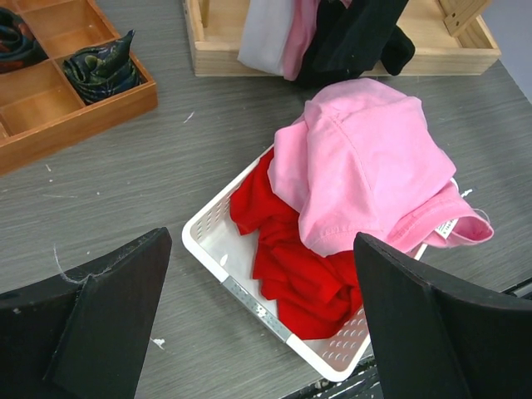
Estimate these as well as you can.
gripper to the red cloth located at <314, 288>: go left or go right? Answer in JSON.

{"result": "right"}

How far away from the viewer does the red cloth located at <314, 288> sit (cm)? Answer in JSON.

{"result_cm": 34.7}

